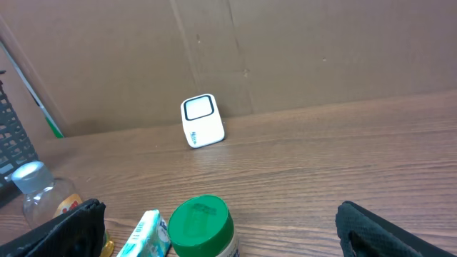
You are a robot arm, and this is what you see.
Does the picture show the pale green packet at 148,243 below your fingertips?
Yes.
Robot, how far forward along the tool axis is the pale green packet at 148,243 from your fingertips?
Around 12.0 centimetres forward.
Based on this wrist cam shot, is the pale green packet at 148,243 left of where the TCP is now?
yes
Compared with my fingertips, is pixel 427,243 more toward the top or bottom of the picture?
Pixel 427,243 is nearer the bottom of the picture than the fingertips.
